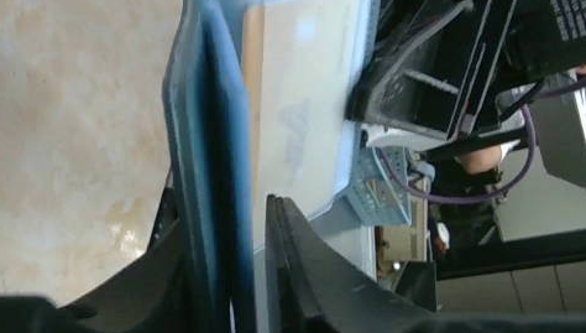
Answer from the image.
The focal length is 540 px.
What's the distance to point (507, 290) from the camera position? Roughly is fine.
422 centimetres
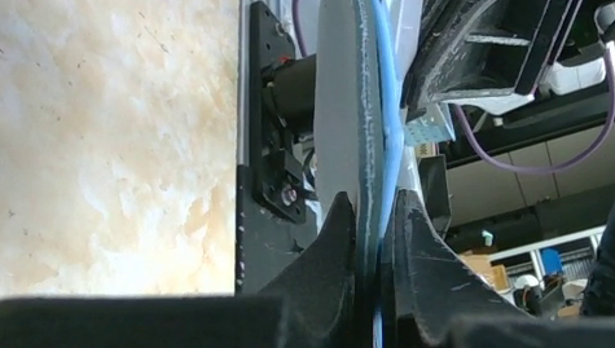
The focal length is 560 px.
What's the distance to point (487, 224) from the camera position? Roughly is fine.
420 centimetres
